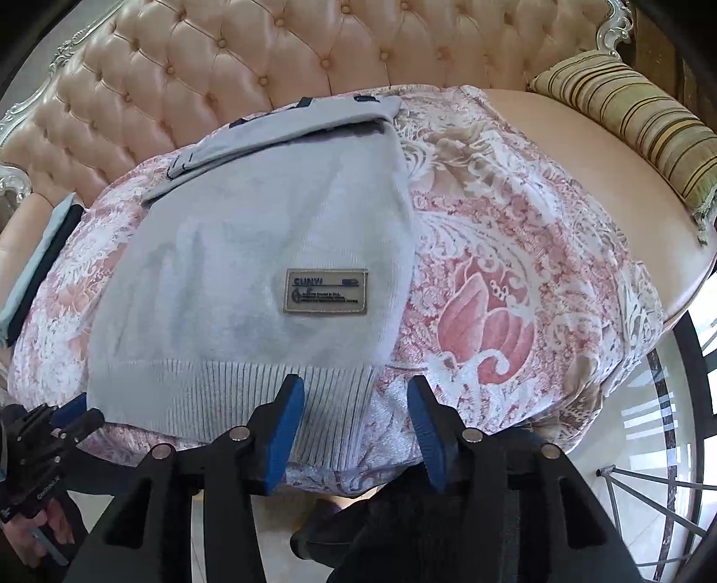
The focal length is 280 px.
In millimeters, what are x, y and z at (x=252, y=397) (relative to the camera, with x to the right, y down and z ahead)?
(-51, 44, 128)

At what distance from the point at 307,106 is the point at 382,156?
0.696 ft

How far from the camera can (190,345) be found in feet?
0.468

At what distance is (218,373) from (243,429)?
7.1 cm

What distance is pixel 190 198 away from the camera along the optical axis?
0.746 feet

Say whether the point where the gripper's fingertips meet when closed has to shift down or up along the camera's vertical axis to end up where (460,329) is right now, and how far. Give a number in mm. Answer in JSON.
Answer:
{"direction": "up", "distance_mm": 26}

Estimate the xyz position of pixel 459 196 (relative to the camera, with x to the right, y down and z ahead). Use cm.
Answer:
(7.5, -8.0, 17.5)

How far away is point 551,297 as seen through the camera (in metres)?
0.137

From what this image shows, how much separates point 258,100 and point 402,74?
32.3cm

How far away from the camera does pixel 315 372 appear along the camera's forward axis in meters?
0.128

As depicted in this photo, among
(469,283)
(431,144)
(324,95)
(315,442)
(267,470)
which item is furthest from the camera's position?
(324,95)

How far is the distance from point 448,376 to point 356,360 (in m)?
0.048

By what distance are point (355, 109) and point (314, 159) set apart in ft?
0.328

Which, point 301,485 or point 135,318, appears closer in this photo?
point 301,485

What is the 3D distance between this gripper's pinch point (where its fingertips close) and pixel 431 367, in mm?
40

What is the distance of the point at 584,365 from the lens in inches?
4.73

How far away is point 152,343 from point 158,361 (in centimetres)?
1.5

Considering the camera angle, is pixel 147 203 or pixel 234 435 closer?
pixel 234 435

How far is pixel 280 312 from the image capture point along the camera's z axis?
143 millimetres

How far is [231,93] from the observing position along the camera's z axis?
416 mm

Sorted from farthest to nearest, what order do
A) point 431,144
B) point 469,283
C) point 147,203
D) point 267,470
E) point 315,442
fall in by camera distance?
point 147,203 → point 431,144 → point 469,283 → point 315,442 → point 267,470

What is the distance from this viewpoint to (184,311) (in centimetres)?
15.0

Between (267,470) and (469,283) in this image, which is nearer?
(267,470)

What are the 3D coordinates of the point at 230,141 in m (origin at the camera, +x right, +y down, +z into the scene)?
(-0.148, -0.202, 0.265)

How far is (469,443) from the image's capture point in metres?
0.069

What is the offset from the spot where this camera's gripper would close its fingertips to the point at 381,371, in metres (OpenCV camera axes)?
(0.012, -0.007, 0.001)

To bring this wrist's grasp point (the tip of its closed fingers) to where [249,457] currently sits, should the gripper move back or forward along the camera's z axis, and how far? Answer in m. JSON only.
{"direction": "back", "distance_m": 0.062}
